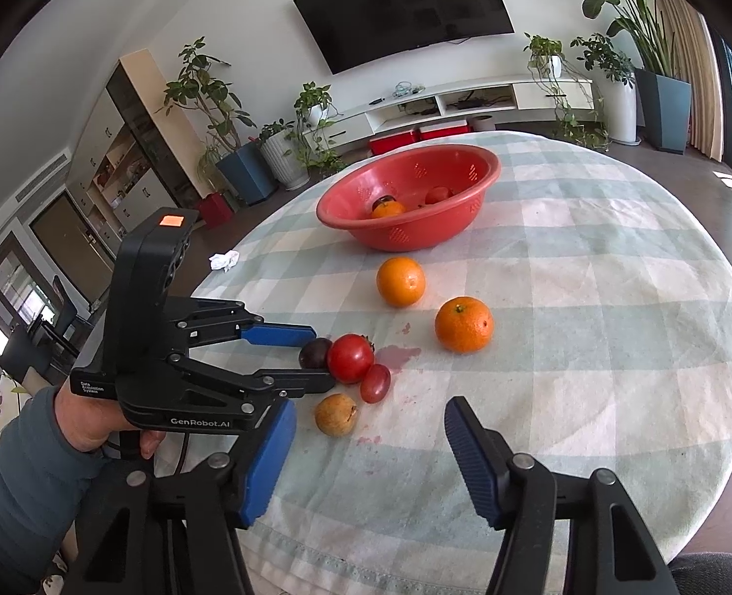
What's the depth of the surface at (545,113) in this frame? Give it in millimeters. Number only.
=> 1602
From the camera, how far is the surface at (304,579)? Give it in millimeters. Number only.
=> 106
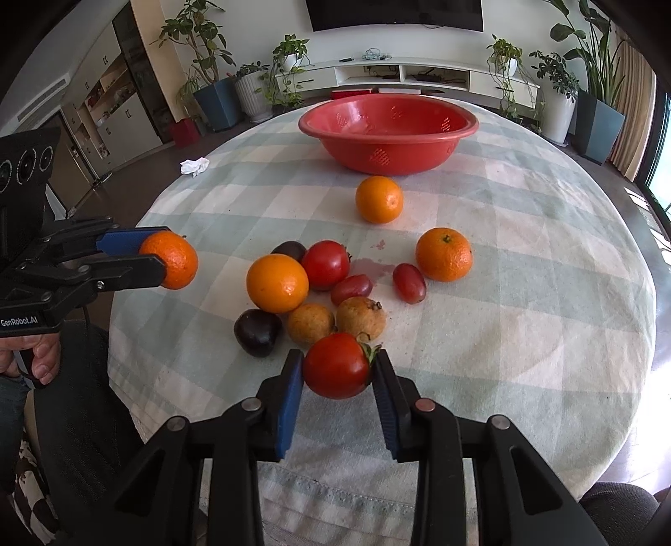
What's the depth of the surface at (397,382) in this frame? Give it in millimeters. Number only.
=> 93
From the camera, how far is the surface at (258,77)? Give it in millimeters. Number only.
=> 1554
